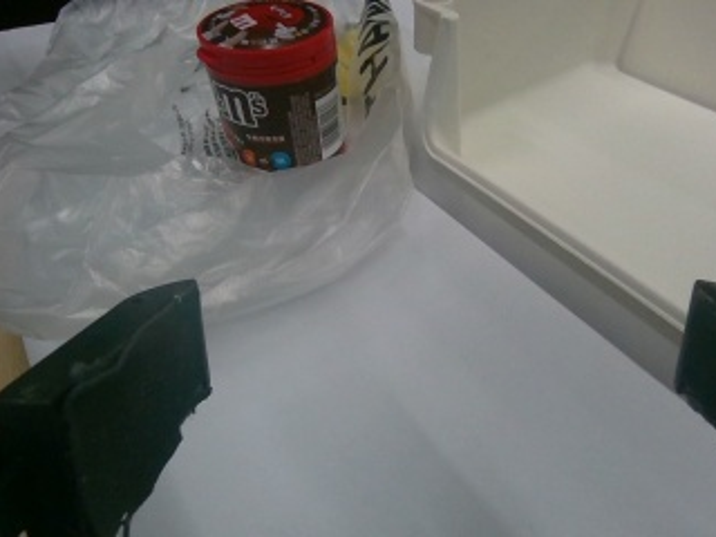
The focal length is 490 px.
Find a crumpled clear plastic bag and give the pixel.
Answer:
(115,202)

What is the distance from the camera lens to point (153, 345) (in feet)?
0.218

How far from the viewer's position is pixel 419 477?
0.162 meters

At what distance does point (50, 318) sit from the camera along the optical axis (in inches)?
6.58

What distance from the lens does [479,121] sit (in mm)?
295

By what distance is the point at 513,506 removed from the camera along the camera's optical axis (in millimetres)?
153

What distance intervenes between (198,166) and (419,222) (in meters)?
0.112

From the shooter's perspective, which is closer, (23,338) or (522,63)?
(23,338)

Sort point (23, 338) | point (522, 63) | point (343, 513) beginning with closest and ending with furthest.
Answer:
point (343, 513) → point (23, 338) → point (522, 63)

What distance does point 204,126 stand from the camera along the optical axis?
0.997 feet

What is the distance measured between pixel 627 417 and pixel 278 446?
0.413 feet

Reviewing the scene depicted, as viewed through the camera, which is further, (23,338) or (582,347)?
(23,338)

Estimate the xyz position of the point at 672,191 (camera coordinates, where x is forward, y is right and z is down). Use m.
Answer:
(0.246, 0.169, -0.041)

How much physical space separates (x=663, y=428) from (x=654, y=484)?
2.2 centimetres

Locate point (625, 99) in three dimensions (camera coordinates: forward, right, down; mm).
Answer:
(307, 177, -112)

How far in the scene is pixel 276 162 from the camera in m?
0.254

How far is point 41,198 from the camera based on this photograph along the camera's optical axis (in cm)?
20.5

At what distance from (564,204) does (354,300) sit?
0.401ft

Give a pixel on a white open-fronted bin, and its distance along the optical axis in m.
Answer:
[643, 168], 0.260 m
